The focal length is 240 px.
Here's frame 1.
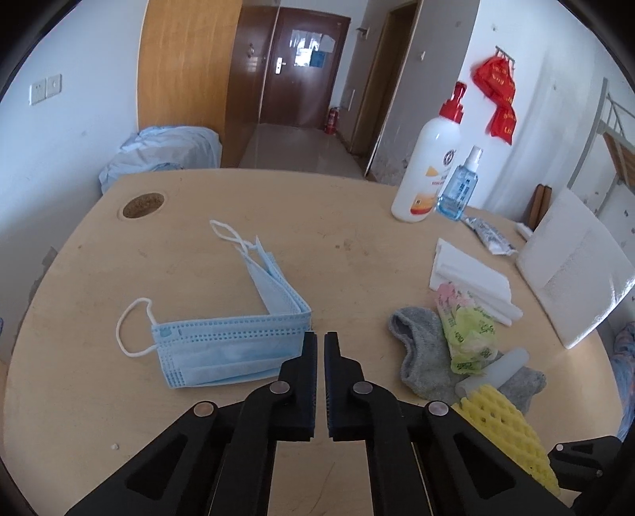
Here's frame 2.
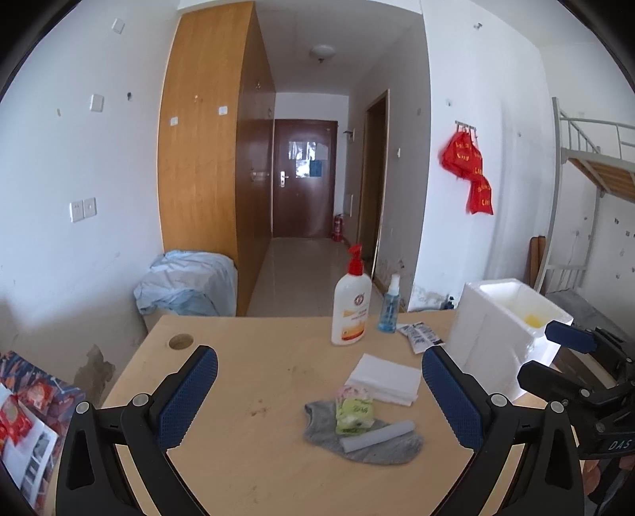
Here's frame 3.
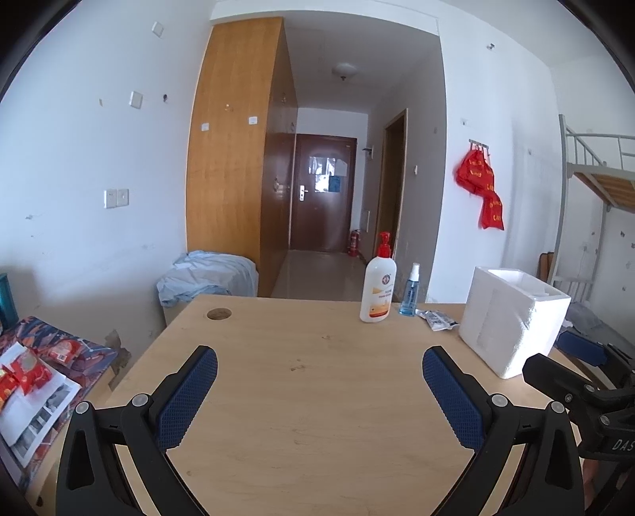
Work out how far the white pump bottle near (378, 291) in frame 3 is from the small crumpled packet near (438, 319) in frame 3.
0.172 meters.

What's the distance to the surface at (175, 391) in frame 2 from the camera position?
0.070 meters.

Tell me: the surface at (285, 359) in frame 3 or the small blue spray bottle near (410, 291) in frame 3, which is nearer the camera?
The surface at (285, 359) in frame 3.

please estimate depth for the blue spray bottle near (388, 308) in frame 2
0.492 meters.

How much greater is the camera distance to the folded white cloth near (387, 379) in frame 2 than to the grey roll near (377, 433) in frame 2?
0.100 meters.

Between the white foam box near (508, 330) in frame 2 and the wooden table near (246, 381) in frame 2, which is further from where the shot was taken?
The wooden table.

